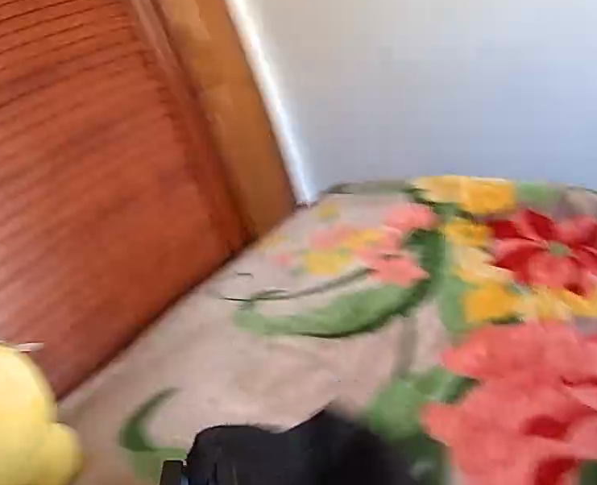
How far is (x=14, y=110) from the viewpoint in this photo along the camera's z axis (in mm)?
592

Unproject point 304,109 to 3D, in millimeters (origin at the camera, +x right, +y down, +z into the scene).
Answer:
(38, -497, 1824)

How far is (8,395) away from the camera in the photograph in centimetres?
39.4

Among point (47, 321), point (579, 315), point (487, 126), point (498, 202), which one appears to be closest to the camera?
point (579, 315)

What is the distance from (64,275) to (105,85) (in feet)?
1.004

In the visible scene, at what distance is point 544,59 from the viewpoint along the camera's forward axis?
128.4 centimetres

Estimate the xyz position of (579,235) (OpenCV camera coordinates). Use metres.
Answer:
(0.430, -0.035, 0.674)

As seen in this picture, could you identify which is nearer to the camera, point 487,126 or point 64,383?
point 64,383

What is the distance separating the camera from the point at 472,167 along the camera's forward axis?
5.103 ft

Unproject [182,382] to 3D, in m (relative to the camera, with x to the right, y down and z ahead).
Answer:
(-0.124, 0.149, 0.507)

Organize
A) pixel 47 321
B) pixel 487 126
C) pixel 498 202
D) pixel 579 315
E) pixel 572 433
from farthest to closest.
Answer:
pixel 487 126, pixel 498 202, pixel 47 321, pixel 579 315, pixel 572 433

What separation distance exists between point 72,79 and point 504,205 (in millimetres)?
697

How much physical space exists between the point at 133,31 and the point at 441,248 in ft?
1.950

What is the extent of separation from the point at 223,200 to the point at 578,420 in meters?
0.697

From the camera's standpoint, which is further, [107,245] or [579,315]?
[107,245]

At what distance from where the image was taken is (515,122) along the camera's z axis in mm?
1417

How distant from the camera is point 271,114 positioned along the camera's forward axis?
184.7 cm

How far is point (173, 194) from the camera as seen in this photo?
2.707 ft

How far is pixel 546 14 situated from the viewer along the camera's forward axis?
4.003 ft

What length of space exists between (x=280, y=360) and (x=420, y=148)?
4.181 feet

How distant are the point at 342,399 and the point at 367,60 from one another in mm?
1388

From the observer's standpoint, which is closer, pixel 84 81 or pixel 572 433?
pixel 572 433

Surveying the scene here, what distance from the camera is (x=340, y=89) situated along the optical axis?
1.714 meters
